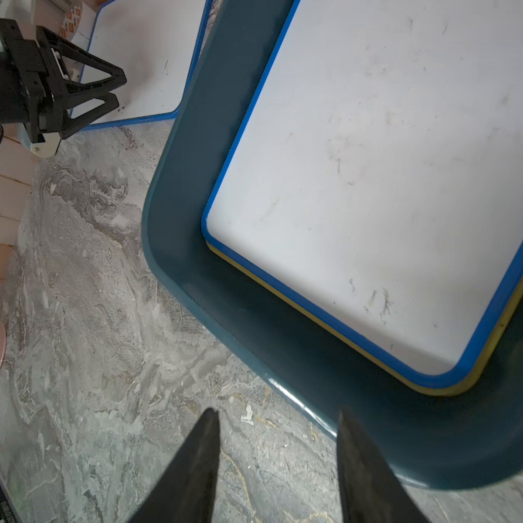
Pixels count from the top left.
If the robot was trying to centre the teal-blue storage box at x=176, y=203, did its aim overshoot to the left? No.
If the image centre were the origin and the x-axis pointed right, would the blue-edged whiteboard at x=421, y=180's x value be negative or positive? Positive.
